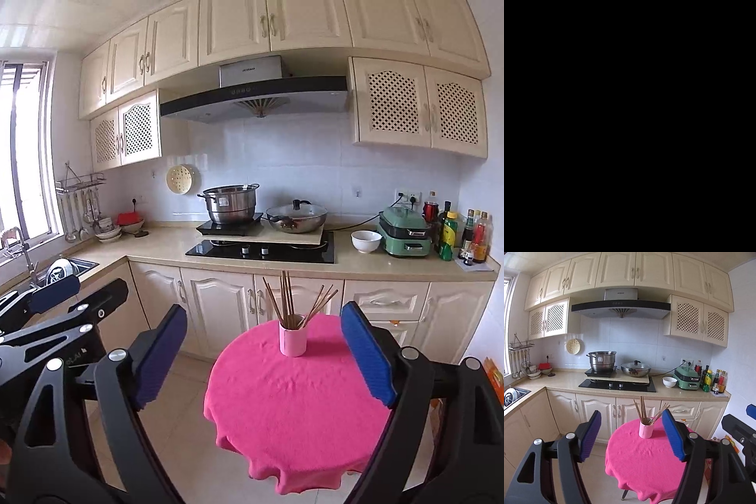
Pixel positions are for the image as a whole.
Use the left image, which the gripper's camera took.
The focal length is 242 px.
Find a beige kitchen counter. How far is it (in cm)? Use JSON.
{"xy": [168, 239], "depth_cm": 148.9}
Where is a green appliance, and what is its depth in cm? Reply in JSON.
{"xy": [406, 235], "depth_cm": 96.2}
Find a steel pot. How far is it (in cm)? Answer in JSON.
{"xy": [231, 204], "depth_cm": 122.2}
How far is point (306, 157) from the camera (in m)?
1.388
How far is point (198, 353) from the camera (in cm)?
143.3
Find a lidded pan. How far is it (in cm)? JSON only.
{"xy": [297, 220], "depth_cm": 110.8}
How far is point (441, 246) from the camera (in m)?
0.979
